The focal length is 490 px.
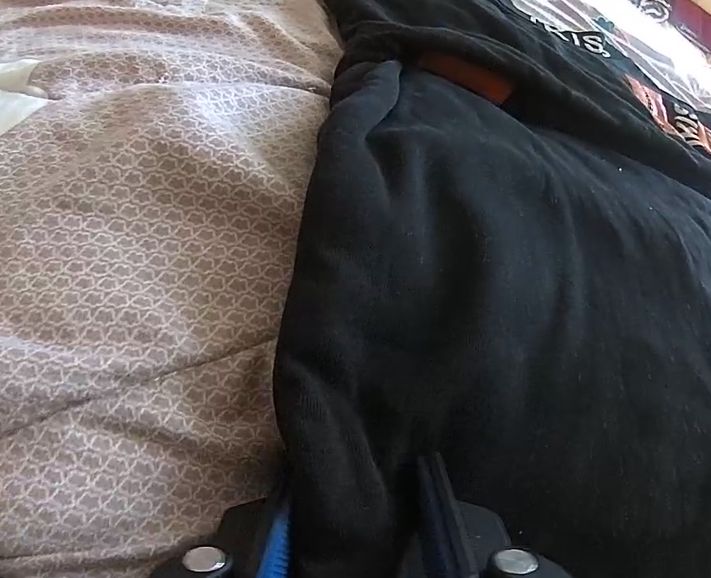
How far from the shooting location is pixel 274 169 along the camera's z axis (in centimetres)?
13.0

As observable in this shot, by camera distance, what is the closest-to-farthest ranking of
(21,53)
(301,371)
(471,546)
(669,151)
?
(471,546), (301,371), (21,53), (669,151)

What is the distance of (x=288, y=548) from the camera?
84 mm

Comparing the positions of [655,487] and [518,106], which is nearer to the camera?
[655,487]

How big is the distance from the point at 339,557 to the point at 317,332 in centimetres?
4.7

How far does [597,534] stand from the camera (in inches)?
4.56

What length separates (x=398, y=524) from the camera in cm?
9.4

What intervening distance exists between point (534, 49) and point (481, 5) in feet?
0.15

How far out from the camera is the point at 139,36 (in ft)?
0.63

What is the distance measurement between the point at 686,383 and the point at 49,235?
20.9 cm

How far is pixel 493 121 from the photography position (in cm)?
19.0

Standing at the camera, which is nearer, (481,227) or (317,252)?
(317,252)

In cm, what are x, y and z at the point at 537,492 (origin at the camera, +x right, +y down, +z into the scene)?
(4.8, 5.2, 11.5)

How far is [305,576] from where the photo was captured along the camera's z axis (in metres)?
0.08

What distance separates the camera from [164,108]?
0.13m

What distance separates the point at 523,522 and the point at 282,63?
7.51 inches

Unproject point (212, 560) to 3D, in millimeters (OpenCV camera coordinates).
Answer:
(-24, 45, 71)

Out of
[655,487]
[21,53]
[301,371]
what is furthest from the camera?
[21,53]

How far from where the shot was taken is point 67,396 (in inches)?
3.57

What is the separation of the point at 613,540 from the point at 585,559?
0.040 ft

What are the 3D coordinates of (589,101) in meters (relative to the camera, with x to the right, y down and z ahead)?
(0.125, -0.105, 0.232)

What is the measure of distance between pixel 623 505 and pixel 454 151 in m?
0.12

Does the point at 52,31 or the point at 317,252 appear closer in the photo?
the point at 317,252
